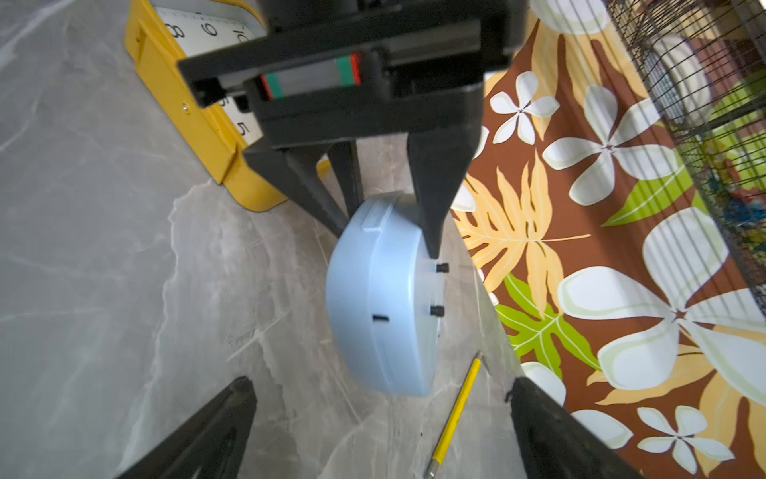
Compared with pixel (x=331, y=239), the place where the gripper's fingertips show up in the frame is lower.
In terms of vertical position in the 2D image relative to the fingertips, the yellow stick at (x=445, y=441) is further down.
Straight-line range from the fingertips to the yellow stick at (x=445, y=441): 22.0 cm.
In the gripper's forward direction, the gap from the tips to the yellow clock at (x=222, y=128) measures 11.7 cm.
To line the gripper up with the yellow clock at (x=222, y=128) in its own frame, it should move 10.2 cm left and 7.0 cm up.
